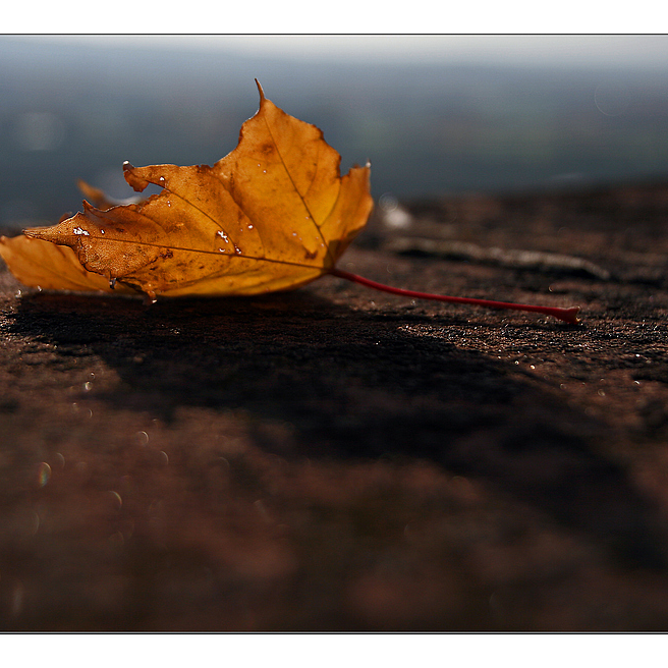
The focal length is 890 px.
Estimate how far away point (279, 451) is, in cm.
15.8
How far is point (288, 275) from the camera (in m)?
0.240
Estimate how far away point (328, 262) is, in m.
0.240
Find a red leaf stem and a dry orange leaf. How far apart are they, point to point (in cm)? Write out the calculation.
Red leaf stem: pixel (479, 302), depth ≈ 23.8 cm
Dry orange leaf: pixel (218, 222), depth ≈ 22.6 cm
Difference across the image ≈ 7.0 cm
Depth difference = 23.8 - 22.6 = 1.2 cm
Straight-line distance = √(difference across the image² + depth difference²) = √(7.0² + 1.2²) = 7.1 cm
